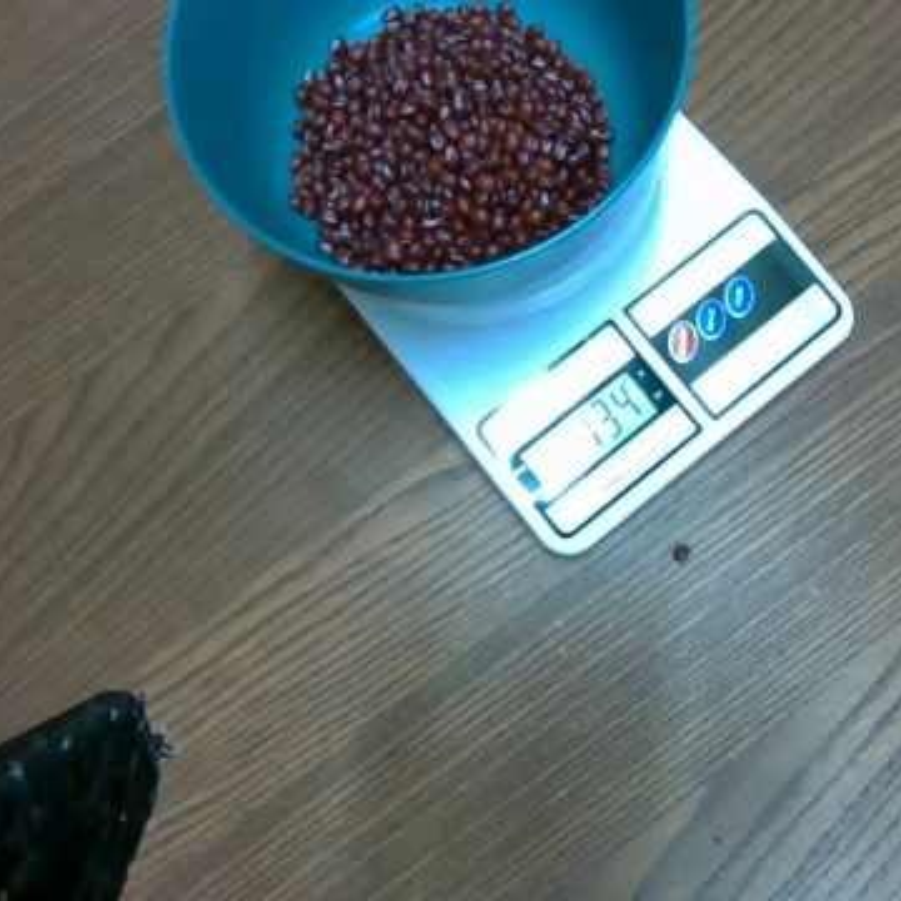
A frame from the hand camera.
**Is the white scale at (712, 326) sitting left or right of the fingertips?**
right

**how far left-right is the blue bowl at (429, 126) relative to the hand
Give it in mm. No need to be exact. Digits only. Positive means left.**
45

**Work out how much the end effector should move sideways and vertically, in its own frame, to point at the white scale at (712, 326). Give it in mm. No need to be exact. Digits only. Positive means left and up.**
-62, -22

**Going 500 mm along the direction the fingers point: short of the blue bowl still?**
No.

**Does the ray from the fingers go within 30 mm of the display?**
No.

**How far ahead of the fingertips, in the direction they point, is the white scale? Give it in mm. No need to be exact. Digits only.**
232

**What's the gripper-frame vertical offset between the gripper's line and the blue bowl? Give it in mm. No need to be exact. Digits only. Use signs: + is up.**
49

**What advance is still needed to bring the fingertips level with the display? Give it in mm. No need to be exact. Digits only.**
214

